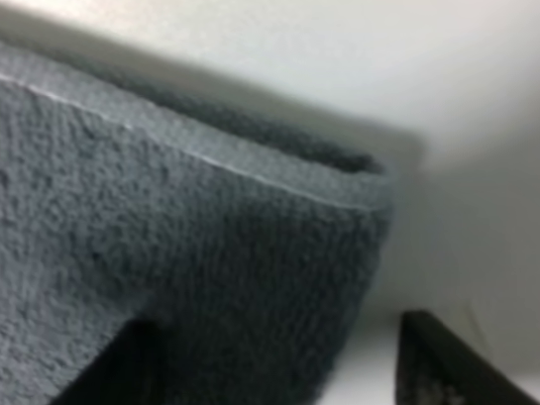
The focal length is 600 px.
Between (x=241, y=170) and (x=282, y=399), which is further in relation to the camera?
(x=282, y=399)

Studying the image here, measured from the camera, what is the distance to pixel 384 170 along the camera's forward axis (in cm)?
10.0

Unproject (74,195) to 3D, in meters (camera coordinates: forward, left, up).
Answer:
(0.098, 0.032, 0.001)

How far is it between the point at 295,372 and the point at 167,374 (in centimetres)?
2.4

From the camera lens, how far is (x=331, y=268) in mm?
102

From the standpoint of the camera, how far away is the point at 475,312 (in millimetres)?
115

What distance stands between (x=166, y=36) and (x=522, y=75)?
5.4cm

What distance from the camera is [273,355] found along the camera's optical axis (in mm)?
112

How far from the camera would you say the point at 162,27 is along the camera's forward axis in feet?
0.292

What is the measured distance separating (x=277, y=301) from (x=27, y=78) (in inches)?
2.14

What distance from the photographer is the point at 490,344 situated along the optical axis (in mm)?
119

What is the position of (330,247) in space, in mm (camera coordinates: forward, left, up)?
(100, -10, -7)

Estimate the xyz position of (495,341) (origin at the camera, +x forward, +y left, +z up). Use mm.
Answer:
(119, -44, -27)

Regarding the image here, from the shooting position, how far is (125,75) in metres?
0.092

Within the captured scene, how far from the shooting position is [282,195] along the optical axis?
9.6 cm

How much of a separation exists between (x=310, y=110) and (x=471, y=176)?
29 mm

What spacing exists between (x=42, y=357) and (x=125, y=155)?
0.152 ft

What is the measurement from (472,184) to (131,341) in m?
0.062

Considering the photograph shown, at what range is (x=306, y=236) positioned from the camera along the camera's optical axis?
99mm

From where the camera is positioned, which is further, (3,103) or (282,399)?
(282,399)

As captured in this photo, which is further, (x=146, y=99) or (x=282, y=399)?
(x=282, y=399)
